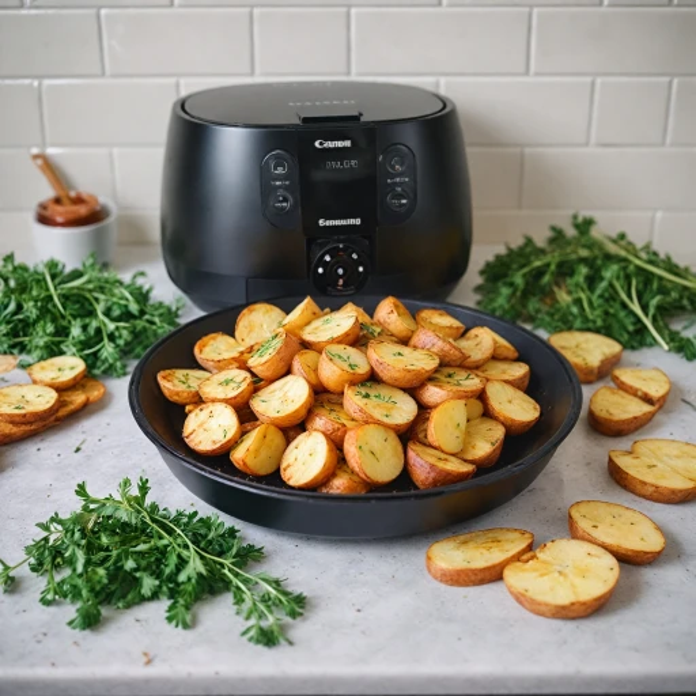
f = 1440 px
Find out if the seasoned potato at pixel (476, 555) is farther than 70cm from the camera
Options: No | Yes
Yes
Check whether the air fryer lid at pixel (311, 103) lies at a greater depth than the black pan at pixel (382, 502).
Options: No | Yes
Yes
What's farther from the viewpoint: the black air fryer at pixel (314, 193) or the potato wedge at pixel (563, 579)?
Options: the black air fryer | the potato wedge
the black air fryer
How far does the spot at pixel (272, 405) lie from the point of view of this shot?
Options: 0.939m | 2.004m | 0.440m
0.939m
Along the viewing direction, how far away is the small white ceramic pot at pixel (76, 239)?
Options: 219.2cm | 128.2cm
128.2cm
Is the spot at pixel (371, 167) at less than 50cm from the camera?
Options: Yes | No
No
